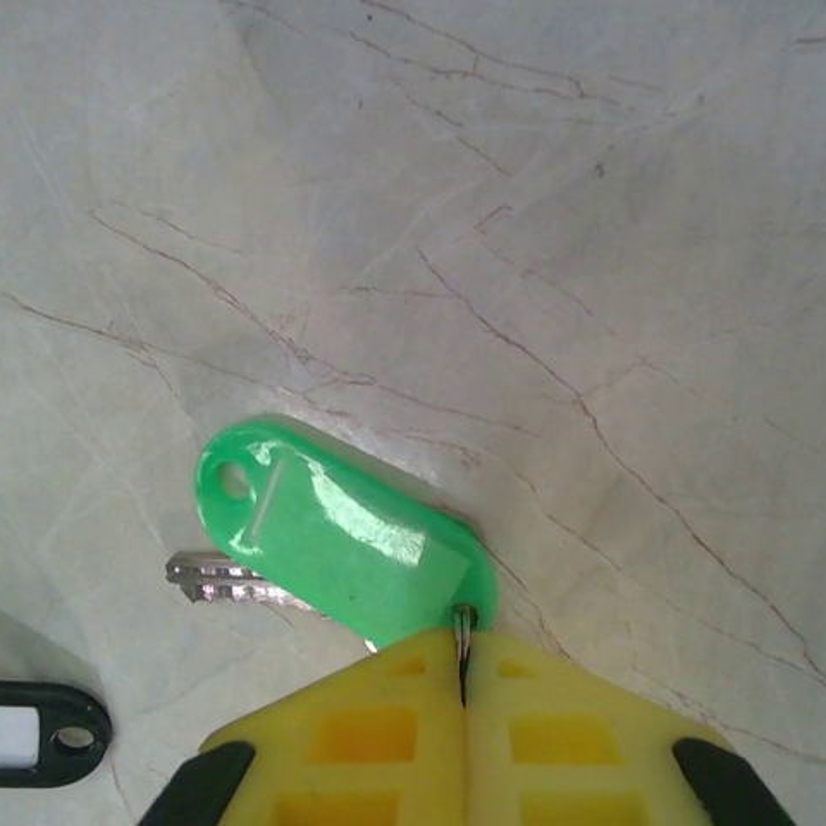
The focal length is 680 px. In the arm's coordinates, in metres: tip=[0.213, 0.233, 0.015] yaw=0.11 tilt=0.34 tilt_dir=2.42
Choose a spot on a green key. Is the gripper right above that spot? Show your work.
Green key: at (339, 534)
Where the gripper would land: (472, 646)
Error right in the picture ≈ -0.019 m
Error up in the picture ≈ 0.017 m
Picture right, in the arm's axes = (cos(yaw), sin(yaw)) = (cos(0.11), sin(0.11)) = (0.994, 0.110)
Picture up, in the arm's axes = (-sin(yaw), cos(yaw)) = (-0.110, 0.994)
Move = error right · picture right + error up · picture up = -0.019 · (0.994, 0.110) + 0.017 · (-0.110, 0.994) = (-0.021, 0.015) m
Goal = tip + move = (0.213, 0.233) + (-0.021, 0.015) = (0.192, 0.248) m
Length of the move = √((-0.021)² + 0.015²) = 0.026 m
Lined up (within 0.02 m)? 0.026 ≥ 0.02, so no
